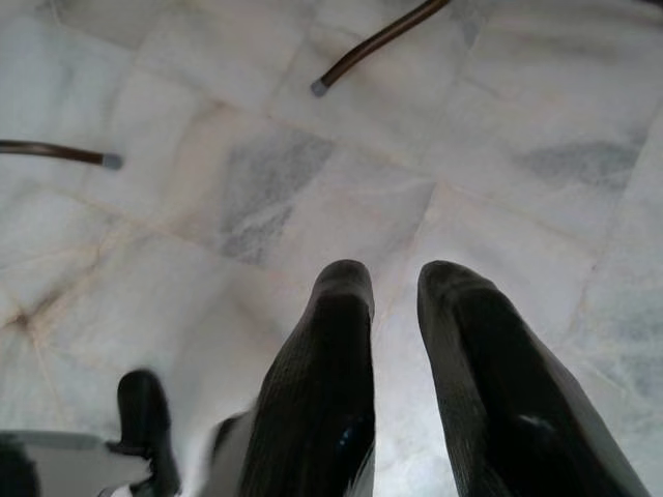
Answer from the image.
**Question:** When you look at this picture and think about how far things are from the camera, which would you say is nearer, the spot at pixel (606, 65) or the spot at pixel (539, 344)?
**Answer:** The spot at pixel (539, 344).

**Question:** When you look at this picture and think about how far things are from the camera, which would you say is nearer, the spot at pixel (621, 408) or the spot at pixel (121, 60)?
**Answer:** The spot at pixel (621, 408).

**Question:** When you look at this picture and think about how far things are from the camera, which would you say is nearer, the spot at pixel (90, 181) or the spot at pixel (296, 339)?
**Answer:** The spot at pixel (296, 339).

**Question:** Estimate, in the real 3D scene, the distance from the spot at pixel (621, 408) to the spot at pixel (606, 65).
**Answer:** 23.5 in.

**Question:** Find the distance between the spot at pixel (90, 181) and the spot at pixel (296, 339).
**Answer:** 31.6 in.

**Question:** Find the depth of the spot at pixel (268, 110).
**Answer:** 29.3 in.

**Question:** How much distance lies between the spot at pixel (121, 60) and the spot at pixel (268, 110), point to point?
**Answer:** 13.0 in.

